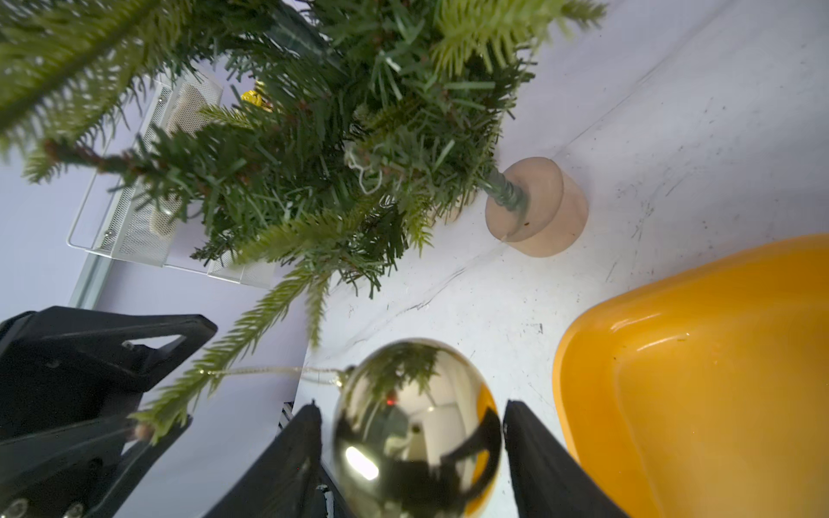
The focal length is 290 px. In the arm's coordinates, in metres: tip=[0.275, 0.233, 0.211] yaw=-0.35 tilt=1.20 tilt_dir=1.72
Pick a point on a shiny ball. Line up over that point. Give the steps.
Shiny ball: pixel (417, 431)
Spot straight below the gripper: (411, 420)
Error right in the image ≈ 0.018 m
Error up in the image ≈ -0.002 m
Image right, in the arm's axes = (cos(yaw), sin(yaw)) = (cos(-0.35), sin(-0.35)) = (0.939, -0.343)
Image up, in the arm's axes = (-sin(yaw), cos(yaw)) = (0.343, 0.939)
Move = error right × image right + error up × image up = 0.018 × (0.939, -0.343) + (-0.002) × (0.343, 0.939) = (0.016, -0.008) m
Target = tip + move = (0.275, 0.233) + (0.016, -0.008) = (0.291, 0.225) m
Distance to move = √(0.016² + (-0.008)²) = 0.018 m
Lined up before the move (within 0.02 m)? 0.018 < 0.02, so yes
